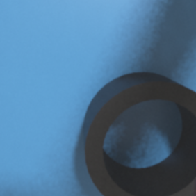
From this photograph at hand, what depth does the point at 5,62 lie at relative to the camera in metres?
0.230

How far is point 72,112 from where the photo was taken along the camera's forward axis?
24.5cm

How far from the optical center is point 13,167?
252 mm

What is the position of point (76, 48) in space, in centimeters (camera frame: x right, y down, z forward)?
(-1.8, -4.2, 23.2)

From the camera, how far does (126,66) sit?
9.40 inches

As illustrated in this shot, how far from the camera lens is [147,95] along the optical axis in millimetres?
196

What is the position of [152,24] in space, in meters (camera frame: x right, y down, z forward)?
(0.046, -0.062, 0.232)

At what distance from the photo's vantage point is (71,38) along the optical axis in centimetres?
23.0

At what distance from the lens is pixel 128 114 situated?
0.817ft

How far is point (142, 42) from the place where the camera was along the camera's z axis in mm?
235

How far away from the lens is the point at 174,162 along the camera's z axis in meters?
0.247
